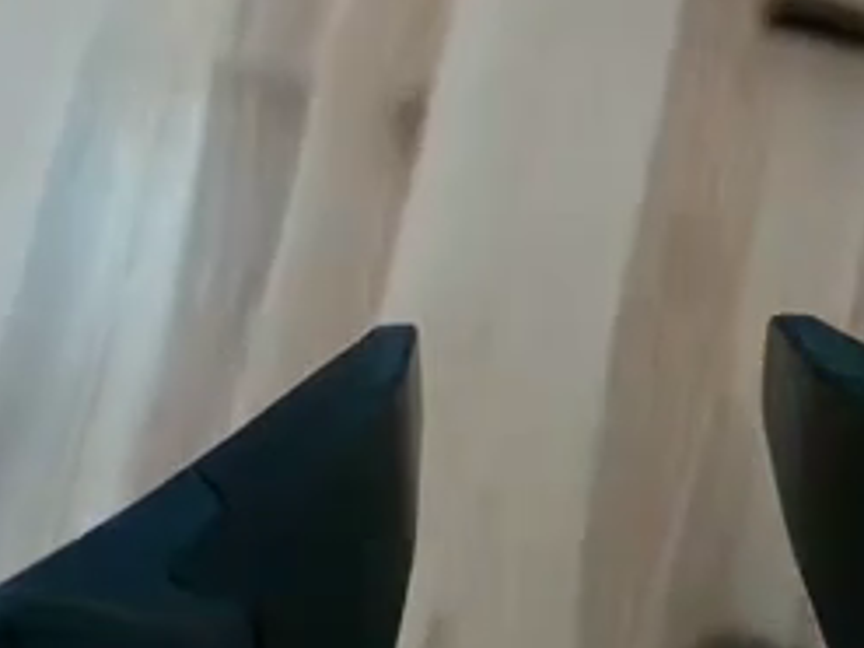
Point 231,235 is 0 cm above the tabletop.
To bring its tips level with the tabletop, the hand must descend 32 cm.
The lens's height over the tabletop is 43 cm.
